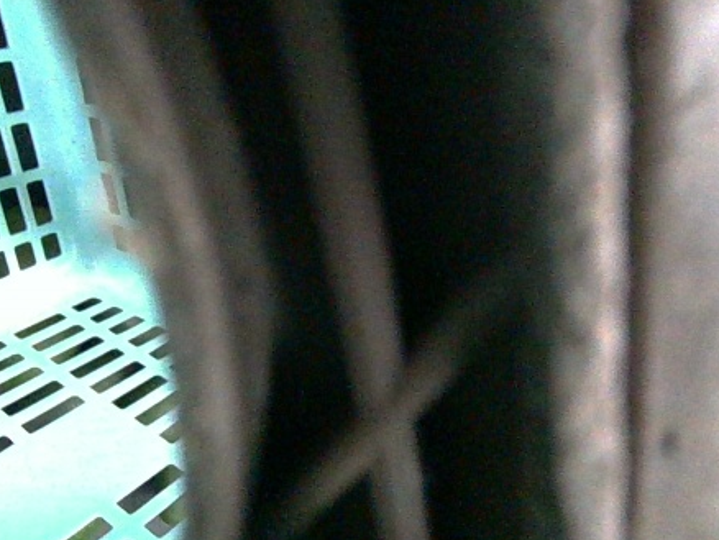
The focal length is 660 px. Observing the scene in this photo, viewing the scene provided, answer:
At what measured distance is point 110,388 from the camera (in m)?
0.282

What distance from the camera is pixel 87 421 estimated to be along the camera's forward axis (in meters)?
0.268

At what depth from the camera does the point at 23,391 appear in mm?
262

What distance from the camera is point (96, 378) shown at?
0.896 feet

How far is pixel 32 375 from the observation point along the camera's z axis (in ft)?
0.893
